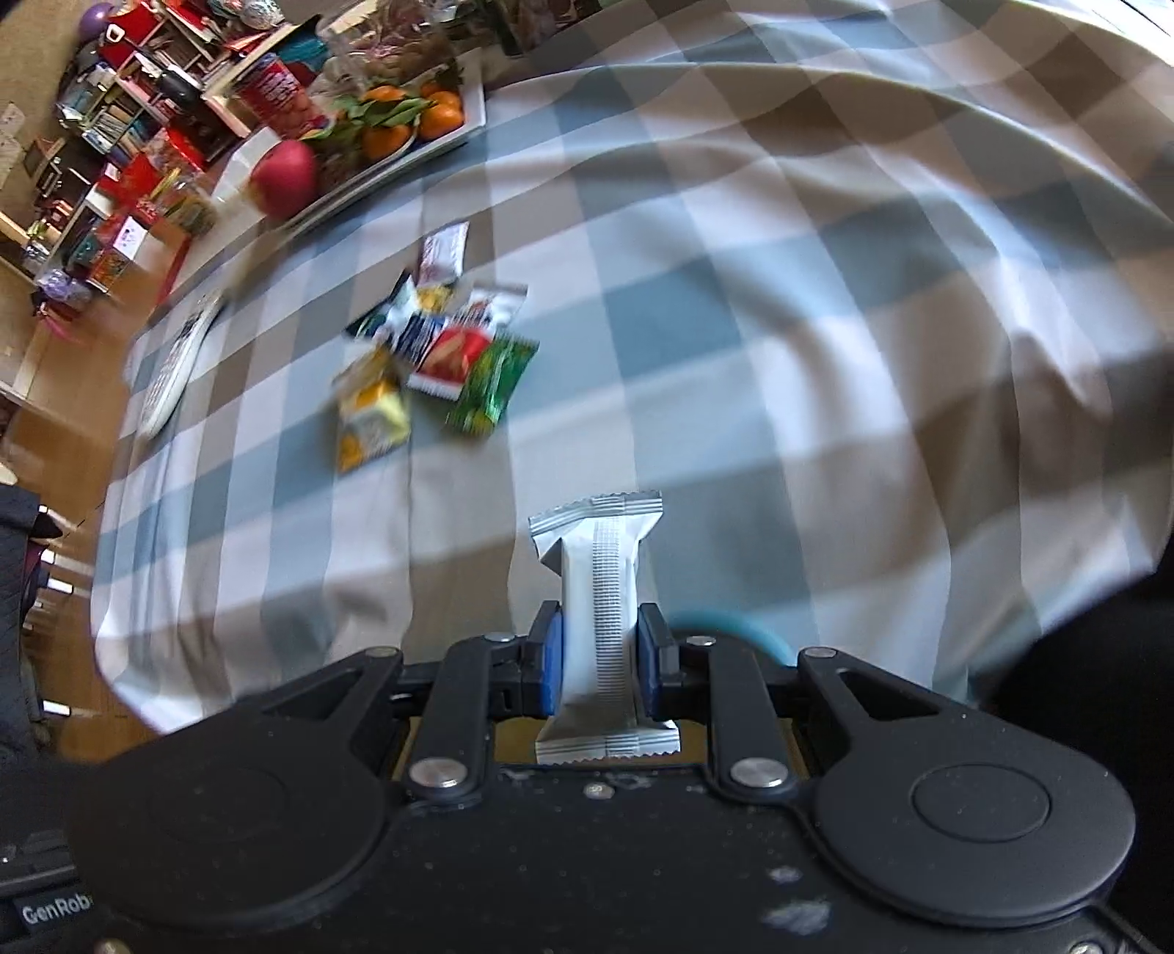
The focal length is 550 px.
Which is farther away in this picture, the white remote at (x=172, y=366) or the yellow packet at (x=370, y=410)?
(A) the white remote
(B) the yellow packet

(A) the white remote

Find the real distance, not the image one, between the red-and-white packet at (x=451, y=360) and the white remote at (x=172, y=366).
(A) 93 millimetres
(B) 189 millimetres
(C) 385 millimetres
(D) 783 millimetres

(C) 385 millimetres

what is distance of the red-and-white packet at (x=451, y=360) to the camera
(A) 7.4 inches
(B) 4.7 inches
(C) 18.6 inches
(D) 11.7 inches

(D) 11.7 inches

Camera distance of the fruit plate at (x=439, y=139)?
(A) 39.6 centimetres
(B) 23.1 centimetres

(A) 39.6 centimetres

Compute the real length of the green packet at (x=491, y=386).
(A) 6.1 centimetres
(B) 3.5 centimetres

(A) 6.1 centimetres

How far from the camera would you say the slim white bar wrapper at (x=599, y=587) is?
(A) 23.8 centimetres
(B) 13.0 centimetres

(B) 13.0 centimetres

